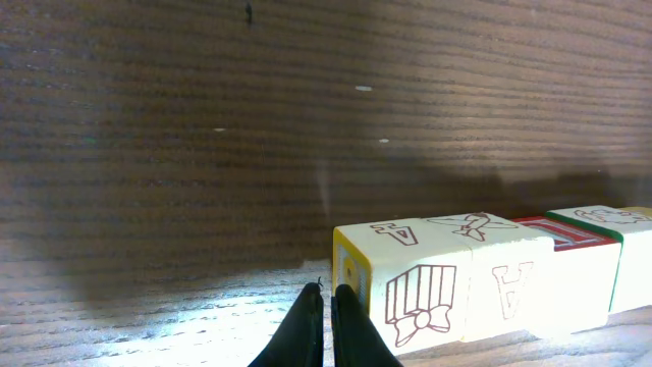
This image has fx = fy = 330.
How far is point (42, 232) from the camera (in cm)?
8.3
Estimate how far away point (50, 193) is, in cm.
8.2
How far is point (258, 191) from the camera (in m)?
0.099
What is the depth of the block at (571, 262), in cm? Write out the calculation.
Physical size ≈ 3.7 cm
Edges: (566, 224), (580, 330)
Size in the image = sqrt((580 - 566)^2 + (330 - 224)^2) = 107 px
Depth = focal length * physical size / size in the image = 330 * 3.7 / 107 = 11.4 cm
